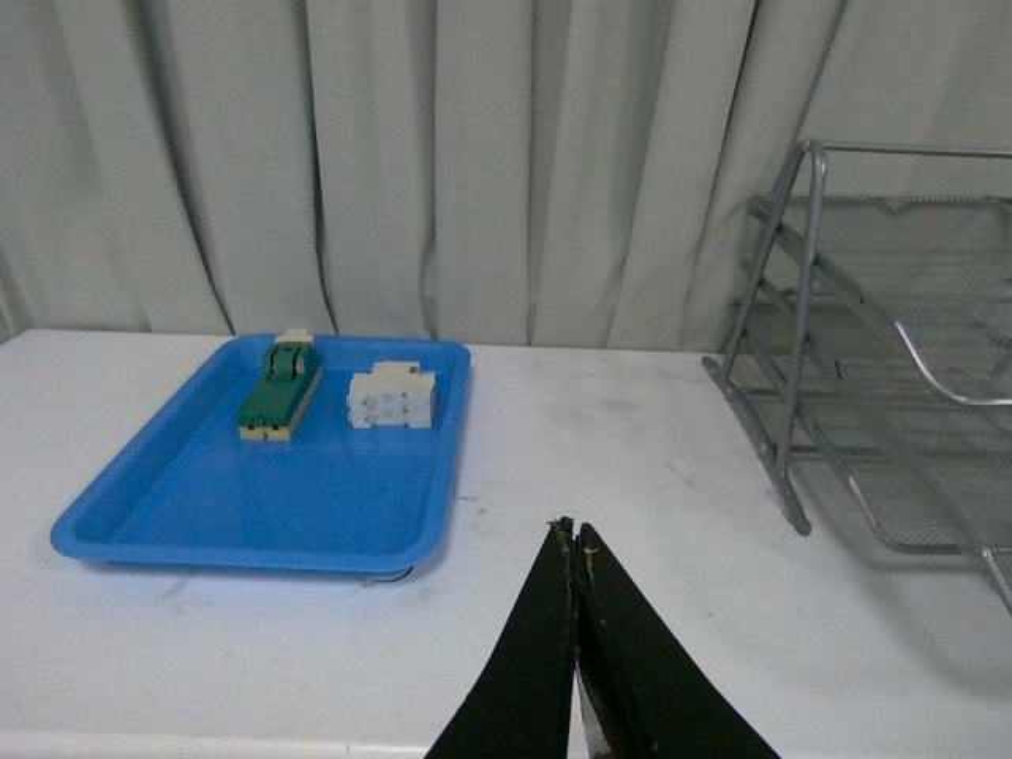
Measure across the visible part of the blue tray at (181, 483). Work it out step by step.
Real span: about 25.5 cm
Opposite edges: (128, 444), (455, 459)
Span in pixels = sqrt((455 - 128)^2 + (459 - 444)^2) = 327 px
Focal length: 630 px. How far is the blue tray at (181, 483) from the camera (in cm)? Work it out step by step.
Distance = focal length * real span / span in pixels = 630 * 25.5 / 327 = 49.1 cm
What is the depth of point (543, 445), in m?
0.568
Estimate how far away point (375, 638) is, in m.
0.389
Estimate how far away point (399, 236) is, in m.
0.636
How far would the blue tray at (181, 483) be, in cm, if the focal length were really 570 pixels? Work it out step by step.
Distance = focal length * real span / span in pixels = 570 * 25.5 / 327 = 44.4 cm
